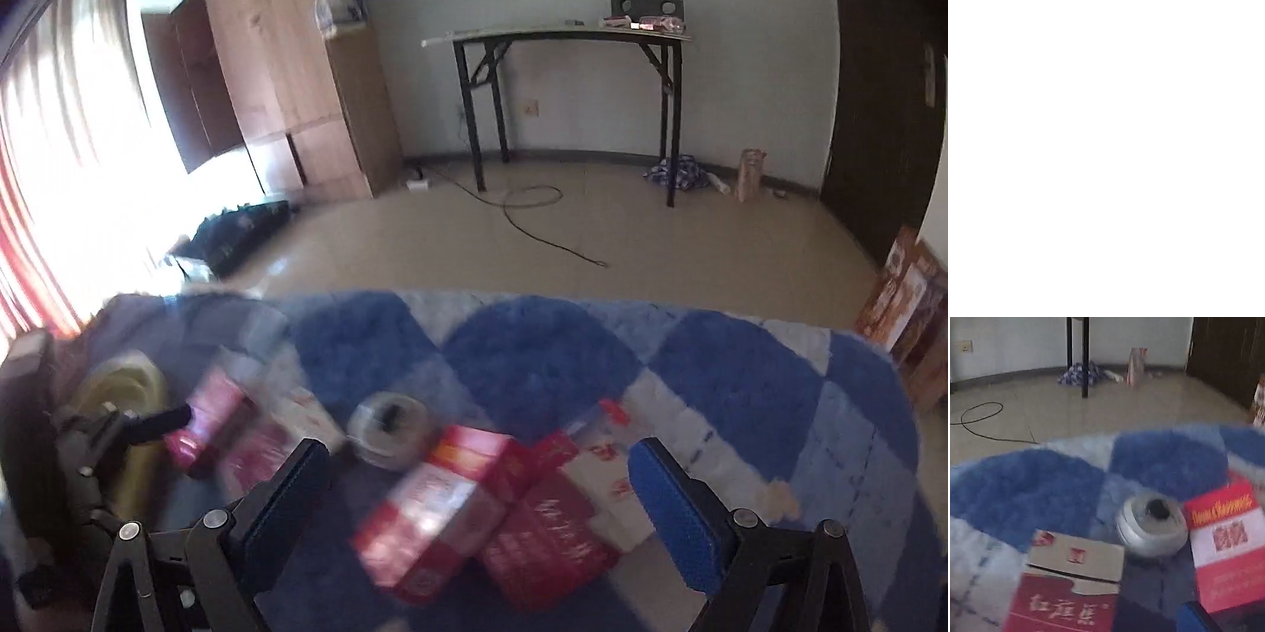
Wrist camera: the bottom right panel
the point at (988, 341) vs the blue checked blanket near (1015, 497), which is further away point at (988, 341)
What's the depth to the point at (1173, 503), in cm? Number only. 18.6
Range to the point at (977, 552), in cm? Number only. 16.5
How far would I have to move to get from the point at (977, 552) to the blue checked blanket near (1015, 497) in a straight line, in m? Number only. 0.053
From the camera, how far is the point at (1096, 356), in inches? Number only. 74.0
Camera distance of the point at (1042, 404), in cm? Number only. 143.7
